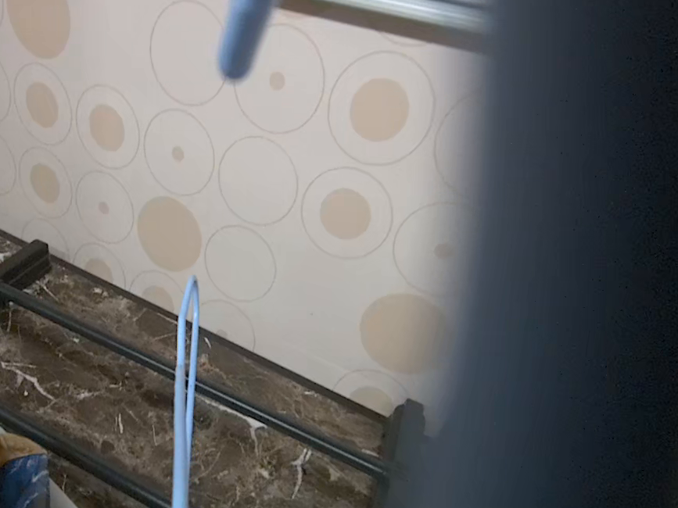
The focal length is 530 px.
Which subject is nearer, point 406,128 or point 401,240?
point 406,128

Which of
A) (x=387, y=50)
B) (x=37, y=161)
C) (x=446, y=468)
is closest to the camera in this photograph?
(x=446, y=468)

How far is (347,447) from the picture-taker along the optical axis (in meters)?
0.588

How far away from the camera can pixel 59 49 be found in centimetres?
64.5

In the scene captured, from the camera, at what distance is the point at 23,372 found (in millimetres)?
548

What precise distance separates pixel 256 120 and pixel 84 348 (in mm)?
339

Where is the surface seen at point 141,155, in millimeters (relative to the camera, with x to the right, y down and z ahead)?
(-264, -126, 678)

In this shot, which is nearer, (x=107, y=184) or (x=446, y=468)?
(x=446, y=468)

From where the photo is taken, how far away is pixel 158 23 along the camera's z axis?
0.605 m

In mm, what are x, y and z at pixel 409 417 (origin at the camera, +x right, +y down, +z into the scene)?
(76, 181, 650)

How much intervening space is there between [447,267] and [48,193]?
22.53 inches

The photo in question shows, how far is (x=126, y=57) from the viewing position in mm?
629

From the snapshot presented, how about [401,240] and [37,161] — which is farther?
[37,161]

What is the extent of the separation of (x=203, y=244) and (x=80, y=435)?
29.5 centimetres

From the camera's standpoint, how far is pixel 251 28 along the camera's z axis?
0.332 ft

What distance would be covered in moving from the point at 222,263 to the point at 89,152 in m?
0.242

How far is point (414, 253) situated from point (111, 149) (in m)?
0.412

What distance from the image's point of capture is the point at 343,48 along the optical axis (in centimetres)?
57.6

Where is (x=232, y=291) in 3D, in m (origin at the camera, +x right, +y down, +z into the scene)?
(-0.149, 0.047, 0.724)

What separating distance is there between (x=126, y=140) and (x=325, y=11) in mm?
293

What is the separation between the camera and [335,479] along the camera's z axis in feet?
1.927

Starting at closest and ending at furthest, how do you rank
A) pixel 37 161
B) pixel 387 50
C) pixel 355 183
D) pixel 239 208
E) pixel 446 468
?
pixel 446 468, pixel 387 50, pixel 355 183, pixel 239 208, pixel 37 161

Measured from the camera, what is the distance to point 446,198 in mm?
610
